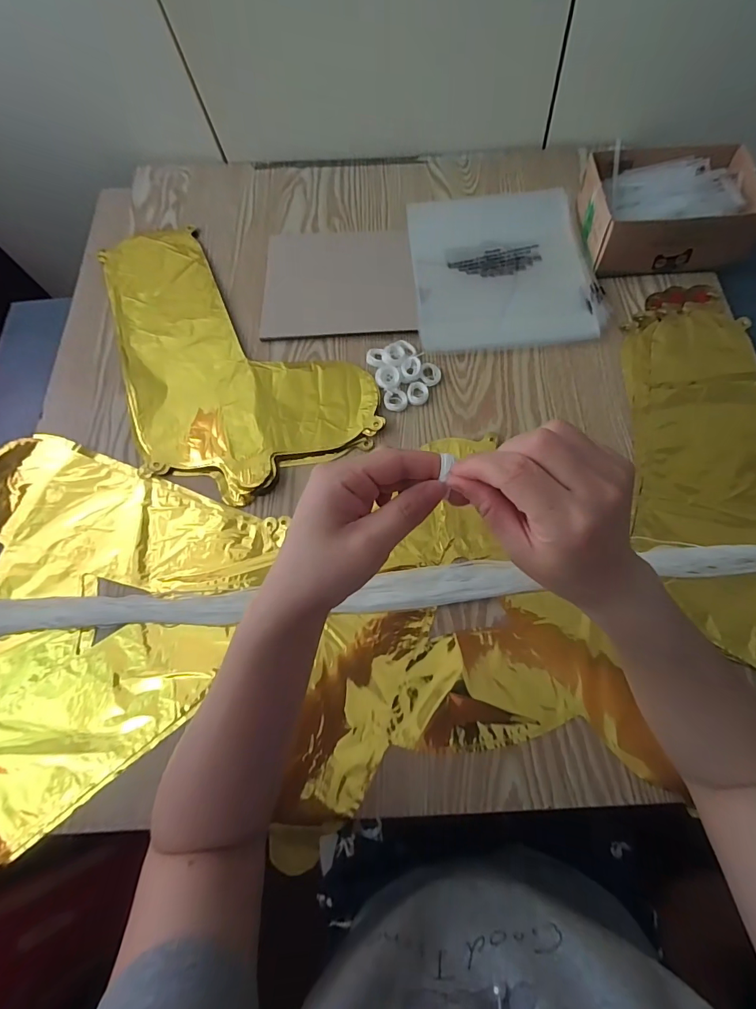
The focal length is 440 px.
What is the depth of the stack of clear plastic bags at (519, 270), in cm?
53.2
